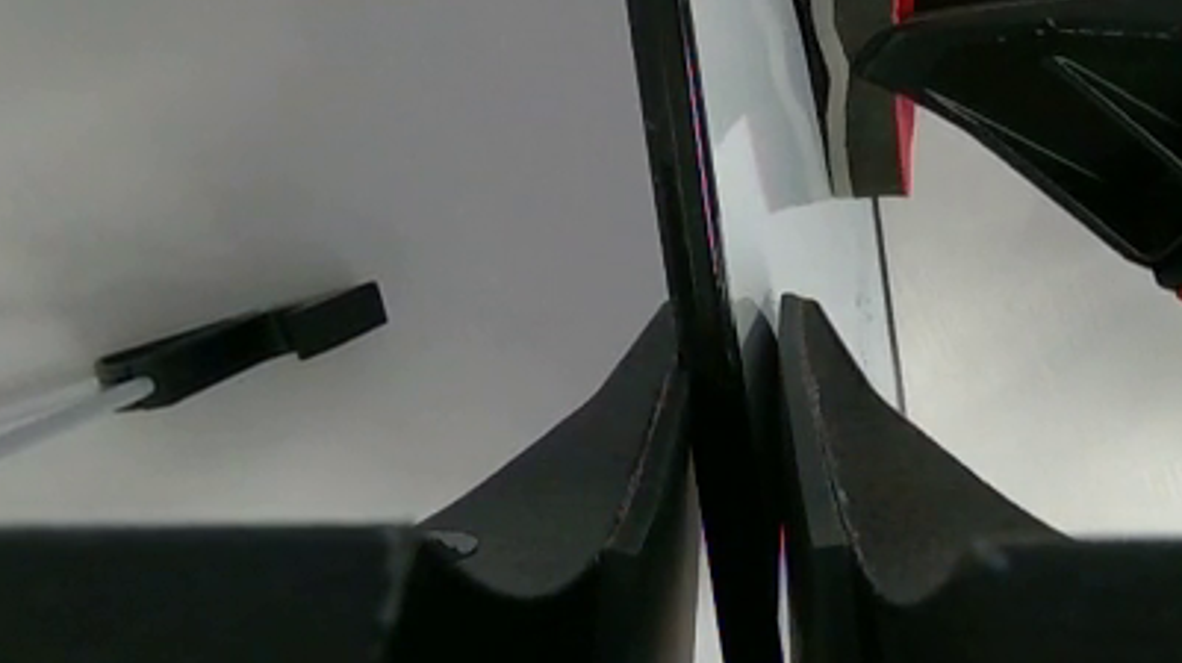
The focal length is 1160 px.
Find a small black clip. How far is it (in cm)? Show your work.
Pixel: (196, 360)
Edges: (148, 377), (383, 299)
Size in the image = sqrt((383 - 148)**2 + (377 - 299)**2) = 248 px
Physical size ~ 6.2 cm
Depth = focal length * physical size / size in the image = 1160 * 6.2 / 248 = 29.0 cm
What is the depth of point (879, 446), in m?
0.095
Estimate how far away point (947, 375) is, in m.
0.425
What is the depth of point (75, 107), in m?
0.306
